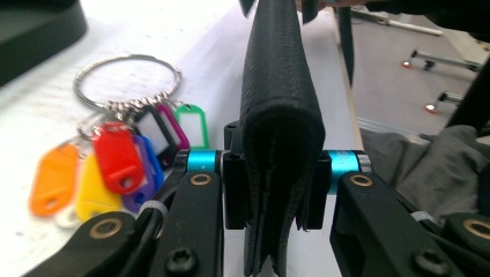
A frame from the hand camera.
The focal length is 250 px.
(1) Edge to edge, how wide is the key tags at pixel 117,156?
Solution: 2.3 cm
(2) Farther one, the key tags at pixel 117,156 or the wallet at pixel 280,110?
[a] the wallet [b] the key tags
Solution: [b] the key tags
